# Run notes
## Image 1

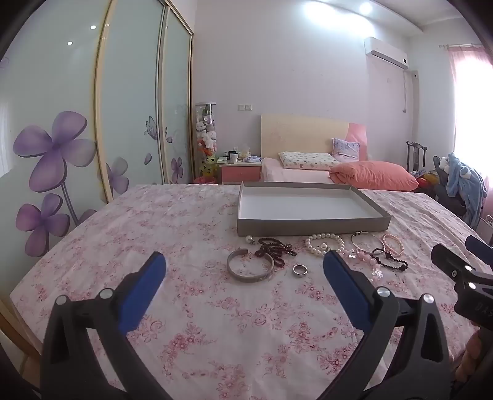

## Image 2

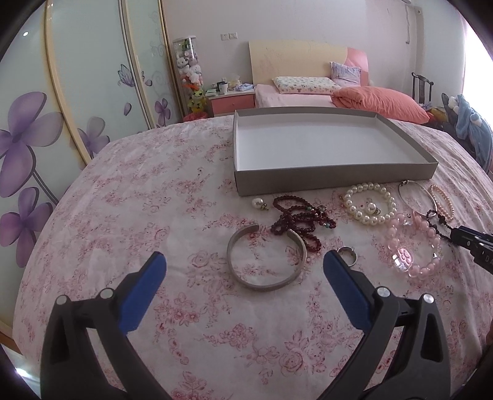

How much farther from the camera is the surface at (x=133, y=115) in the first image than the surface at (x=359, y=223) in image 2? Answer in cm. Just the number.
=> 86.1
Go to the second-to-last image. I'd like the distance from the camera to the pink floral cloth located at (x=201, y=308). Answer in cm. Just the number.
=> 19.1
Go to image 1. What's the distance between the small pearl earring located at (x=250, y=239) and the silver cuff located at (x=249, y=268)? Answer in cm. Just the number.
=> 6.5
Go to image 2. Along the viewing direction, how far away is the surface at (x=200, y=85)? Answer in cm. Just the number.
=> 173.7
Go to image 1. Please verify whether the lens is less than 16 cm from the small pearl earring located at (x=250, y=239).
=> No.
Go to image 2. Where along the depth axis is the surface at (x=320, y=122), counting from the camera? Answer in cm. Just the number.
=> 34.0
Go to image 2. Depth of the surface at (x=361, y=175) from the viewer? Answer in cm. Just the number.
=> 19.4
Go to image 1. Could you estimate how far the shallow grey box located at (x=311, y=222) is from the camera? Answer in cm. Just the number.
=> 31.5
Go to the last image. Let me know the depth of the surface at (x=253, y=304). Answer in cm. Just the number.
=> 12.9
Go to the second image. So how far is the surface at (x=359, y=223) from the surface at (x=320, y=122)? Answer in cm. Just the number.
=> 25.2
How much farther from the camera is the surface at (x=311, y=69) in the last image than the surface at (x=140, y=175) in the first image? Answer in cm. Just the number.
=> 47.6
